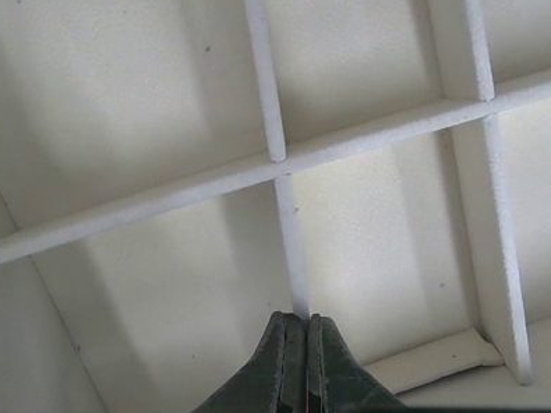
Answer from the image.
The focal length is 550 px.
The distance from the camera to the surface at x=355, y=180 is 16.8 centimetres.
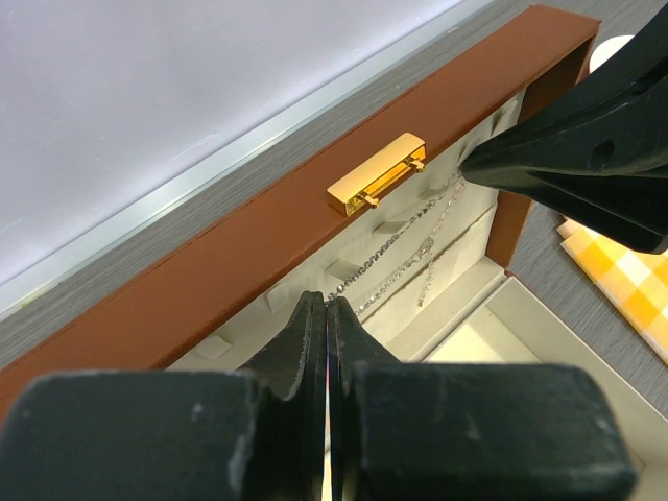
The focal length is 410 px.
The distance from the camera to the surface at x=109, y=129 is 29.8 centimetres.
